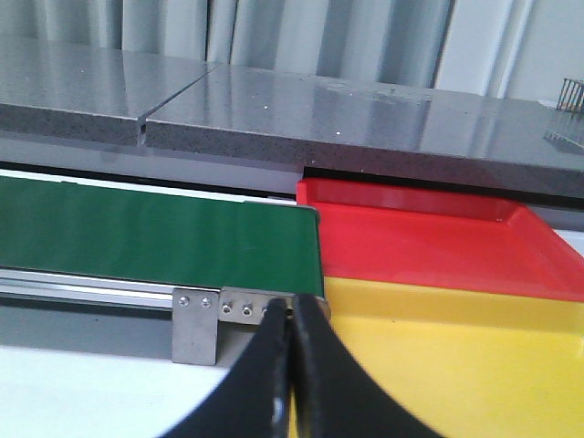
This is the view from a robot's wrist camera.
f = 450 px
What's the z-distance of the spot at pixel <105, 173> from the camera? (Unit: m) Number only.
0.643
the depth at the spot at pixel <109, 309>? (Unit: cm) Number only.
39.2
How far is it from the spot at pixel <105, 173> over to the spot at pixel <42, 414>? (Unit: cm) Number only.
40.7
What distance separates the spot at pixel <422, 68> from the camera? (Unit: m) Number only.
1.163
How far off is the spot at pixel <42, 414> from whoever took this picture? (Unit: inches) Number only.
11.6
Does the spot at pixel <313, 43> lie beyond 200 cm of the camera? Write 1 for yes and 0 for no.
0
